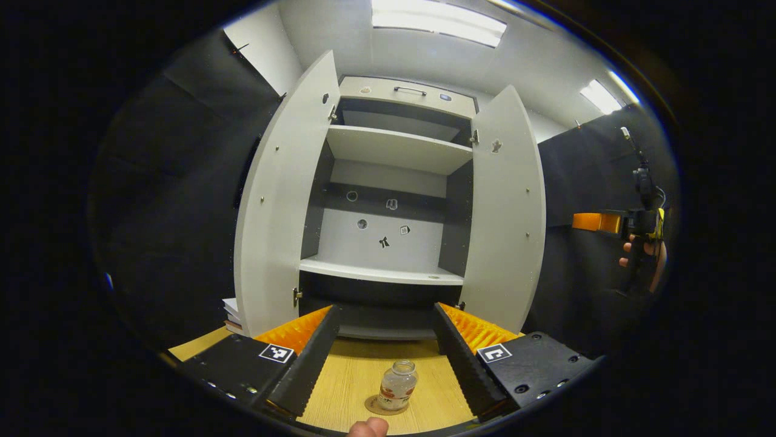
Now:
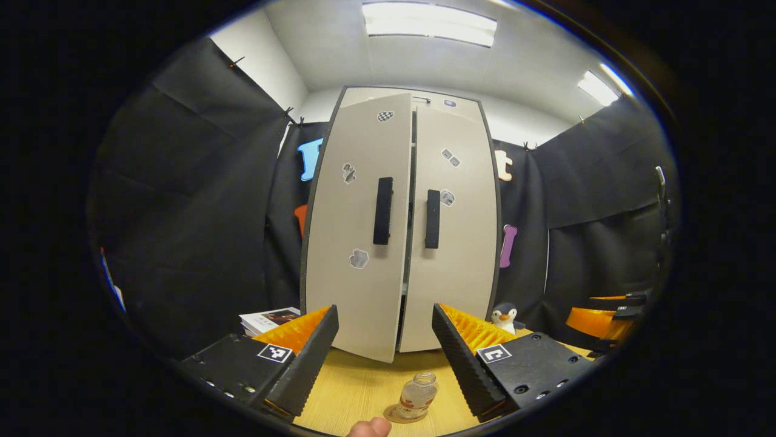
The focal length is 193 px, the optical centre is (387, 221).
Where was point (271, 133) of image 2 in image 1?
[265, 117]
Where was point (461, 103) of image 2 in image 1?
[457, 98]
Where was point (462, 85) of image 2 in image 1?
[461, 82]
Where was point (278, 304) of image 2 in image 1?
hidden
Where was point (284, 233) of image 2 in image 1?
hidden
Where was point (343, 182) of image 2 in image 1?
moved
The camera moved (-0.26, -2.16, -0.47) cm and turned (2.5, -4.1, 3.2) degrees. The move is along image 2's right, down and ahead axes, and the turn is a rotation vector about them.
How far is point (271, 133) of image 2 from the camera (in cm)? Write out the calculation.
In image 1: (265, 117)
Lens distortion: too large to triangulate
Depth by eye ≈ 87.9 cm
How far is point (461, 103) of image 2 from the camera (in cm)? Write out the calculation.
In image 1: (457, 98)
Lens distortion: too large to triangulate
Depth by eye ≈ 54.7 cm
